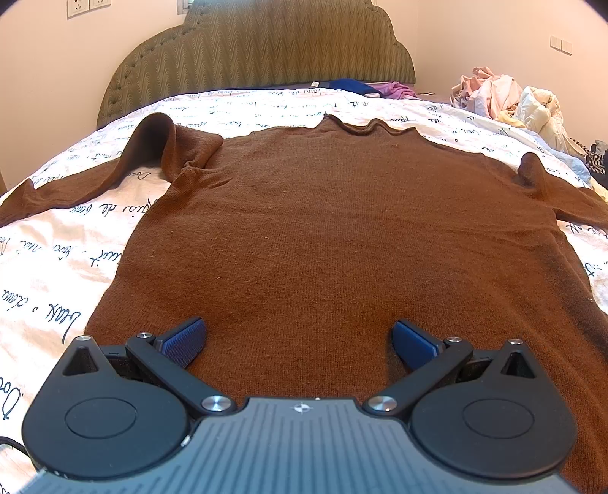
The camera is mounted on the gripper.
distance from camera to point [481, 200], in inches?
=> Roughly 9.6 inches from the viewpoint.
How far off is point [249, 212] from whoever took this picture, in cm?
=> Estimated at 21.5 centimetres.
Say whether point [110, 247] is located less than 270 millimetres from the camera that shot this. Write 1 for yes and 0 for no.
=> 1
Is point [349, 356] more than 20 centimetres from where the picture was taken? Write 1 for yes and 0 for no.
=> 0
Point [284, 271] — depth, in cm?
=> It's 16.6 centimetres away.
